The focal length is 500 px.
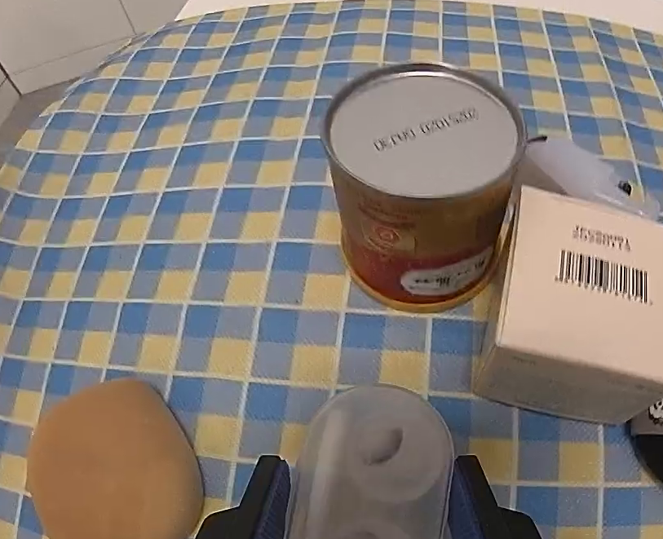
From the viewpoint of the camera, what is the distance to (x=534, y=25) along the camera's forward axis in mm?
245

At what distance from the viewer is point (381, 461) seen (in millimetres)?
109

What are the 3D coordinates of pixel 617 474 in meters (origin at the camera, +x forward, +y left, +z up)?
(0.130, -0.090, -0.062)

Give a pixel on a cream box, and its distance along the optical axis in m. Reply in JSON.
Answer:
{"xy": [592, 304], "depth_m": 0.114}

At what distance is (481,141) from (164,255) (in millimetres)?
129

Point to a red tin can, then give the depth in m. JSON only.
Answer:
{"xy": [422, 202], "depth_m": 0.120}

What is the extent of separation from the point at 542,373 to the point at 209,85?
21.4 cm

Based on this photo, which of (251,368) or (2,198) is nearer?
(251,368)

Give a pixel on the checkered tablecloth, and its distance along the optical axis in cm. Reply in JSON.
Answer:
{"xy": [172, 251], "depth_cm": 19.5}

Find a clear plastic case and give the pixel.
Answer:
[368, 500]

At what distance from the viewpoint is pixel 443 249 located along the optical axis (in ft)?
0.445

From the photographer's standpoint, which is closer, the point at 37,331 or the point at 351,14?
the point at 37,331

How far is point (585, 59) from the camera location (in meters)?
0.226

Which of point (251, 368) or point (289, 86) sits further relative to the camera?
point (289, 86)

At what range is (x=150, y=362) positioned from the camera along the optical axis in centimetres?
17.2

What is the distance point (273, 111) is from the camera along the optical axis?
0.746 ft

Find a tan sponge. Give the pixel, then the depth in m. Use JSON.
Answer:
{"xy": [112, 473], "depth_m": 0.140}

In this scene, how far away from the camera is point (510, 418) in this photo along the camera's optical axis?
14.5 cm

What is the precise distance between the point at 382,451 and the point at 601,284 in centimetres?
7.0

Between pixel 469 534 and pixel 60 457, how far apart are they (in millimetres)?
136

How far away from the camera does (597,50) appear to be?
0.751 ft

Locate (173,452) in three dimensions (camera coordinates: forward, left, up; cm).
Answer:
(14.4, 5.0, -5.5)
